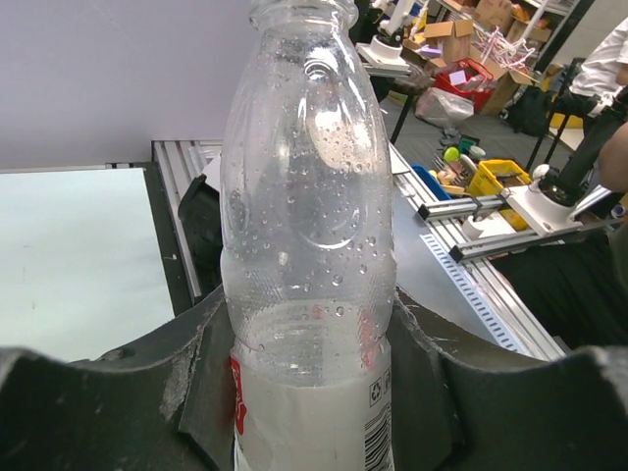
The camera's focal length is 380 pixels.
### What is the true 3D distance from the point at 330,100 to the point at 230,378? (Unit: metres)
distance from the point at 330,100 to the point at 230,378 is roughly 0.084 metres

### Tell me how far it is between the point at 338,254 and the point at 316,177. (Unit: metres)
The distance from the point at 338,254 to the point at 316,177 is 0.021 metres.

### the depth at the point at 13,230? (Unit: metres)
From where the picture was taken, the point at 13,230 is about 0.558 metres away.

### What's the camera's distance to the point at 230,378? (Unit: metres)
The range from the camera to the point at 230,378 is 0.112 metres.

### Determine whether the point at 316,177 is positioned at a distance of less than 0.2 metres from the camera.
Yes.

